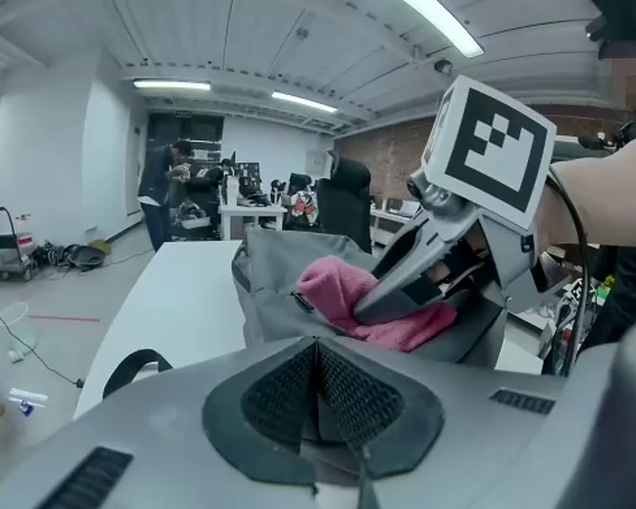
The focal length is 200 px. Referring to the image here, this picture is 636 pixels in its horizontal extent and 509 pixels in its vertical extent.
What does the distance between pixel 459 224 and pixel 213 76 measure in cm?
396.6

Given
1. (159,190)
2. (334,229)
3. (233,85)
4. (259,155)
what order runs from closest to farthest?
(334,229), (159,190), (233,85), (259,155)

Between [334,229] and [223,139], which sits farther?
[223,139]

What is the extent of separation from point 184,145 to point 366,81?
9.537 feet

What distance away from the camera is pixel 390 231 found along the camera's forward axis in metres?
3.653

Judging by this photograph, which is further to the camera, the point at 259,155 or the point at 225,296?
the point at 259,155

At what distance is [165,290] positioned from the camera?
33.1cm

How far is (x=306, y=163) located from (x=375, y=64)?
123.61 inches

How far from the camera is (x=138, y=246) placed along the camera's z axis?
234.4 cm

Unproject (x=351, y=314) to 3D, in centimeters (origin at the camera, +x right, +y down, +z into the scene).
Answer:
(3.0, 5.3, 17.1)

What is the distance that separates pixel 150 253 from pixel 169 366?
2.967 m

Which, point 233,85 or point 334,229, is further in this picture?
point 233,85

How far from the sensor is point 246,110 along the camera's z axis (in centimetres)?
368.0

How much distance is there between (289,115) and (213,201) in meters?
3.351

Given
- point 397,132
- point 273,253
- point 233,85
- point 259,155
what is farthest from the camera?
point 259,155

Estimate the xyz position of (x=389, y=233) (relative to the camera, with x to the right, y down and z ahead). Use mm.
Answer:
(1378, -393, 3666)

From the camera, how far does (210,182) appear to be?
2412 mm

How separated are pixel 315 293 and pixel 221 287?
303 millimetres

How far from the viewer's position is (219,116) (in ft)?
12.403

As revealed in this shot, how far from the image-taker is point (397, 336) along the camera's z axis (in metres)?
0.151

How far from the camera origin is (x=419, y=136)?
114.69 inches

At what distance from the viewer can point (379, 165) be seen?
3.808 metres

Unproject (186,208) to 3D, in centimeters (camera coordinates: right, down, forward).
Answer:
(-159.7, -54.0, 208.9)
